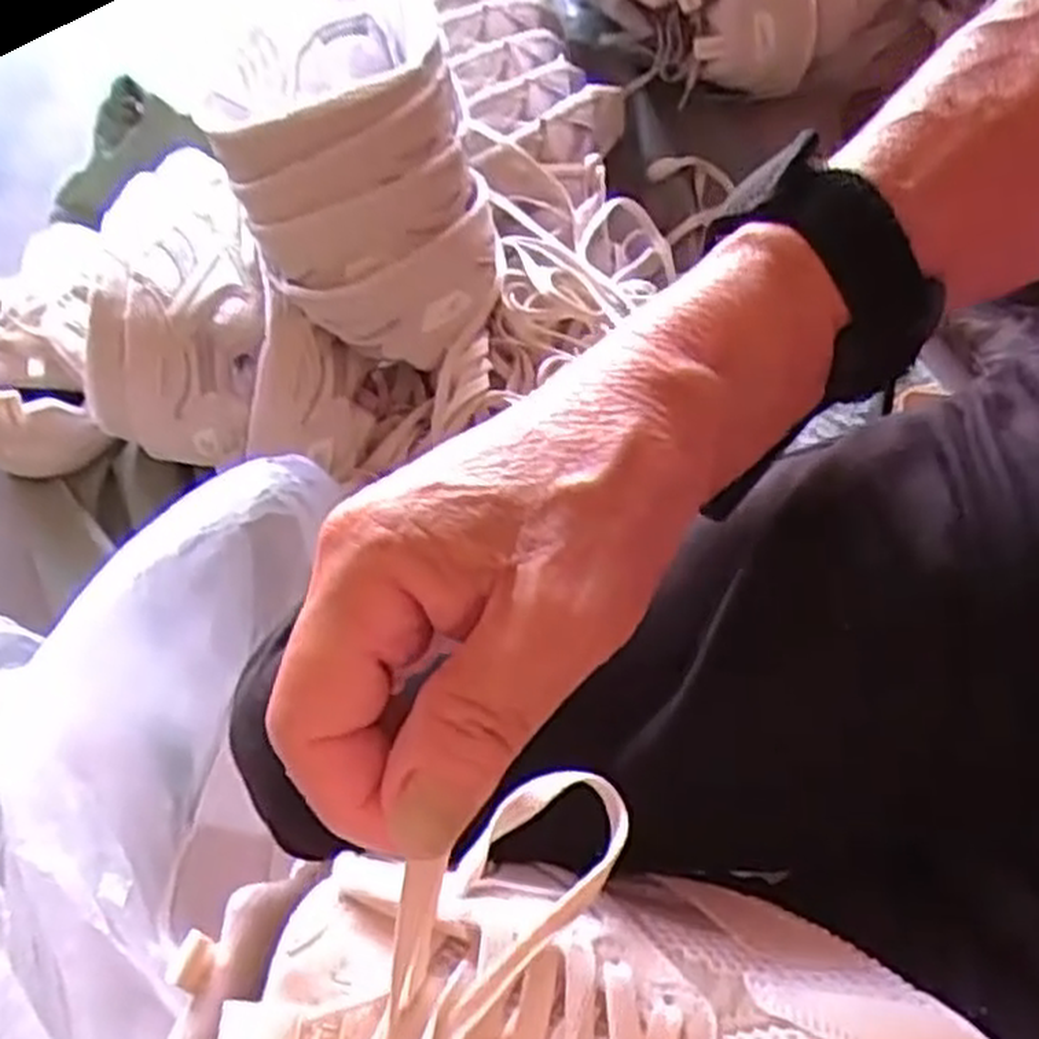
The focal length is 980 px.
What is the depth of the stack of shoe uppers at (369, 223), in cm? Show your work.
Endpoints: (320, 98), (436, 367)
True size ~ 17.3 cm
Size in pixels = sqrt((436 - 320)**2 + (367 - 98)**2) = 293 px
Depth = focal length * true size / size in pixels = 980 * 17.3 / 293 = 57.9 cm
